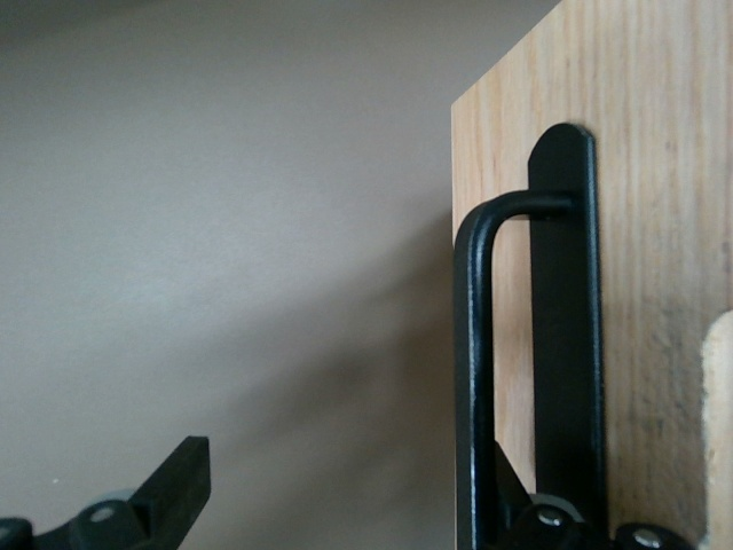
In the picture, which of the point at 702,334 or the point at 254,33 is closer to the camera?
the point at 702,334

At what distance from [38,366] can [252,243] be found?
17.3 centimetres

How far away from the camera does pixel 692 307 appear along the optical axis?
0.098 meters

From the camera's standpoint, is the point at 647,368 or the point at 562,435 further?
the point at 562,435

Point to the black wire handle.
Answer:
(475, 378)

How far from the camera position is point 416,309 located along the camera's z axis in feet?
1.238

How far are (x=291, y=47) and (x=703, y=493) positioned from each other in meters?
0.373

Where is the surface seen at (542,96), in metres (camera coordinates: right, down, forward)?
(0.058, -0.062, 0.149)

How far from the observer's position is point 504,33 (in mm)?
393

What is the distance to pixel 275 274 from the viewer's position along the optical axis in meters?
0.351

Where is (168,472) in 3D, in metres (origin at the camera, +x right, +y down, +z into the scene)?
(-0.056, 0.053, 0.122)

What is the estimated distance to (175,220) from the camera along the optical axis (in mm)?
335

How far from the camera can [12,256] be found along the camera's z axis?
0.311m

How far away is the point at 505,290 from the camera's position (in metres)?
0.167

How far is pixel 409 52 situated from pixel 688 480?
368mm

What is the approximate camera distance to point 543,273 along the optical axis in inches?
5.65

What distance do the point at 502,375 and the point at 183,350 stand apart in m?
0.255

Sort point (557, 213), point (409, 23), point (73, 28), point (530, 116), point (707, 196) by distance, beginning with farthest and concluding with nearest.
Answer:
point (409, 23), point (73, 28), point (530, 116), point (557, 213), point (707, 196)
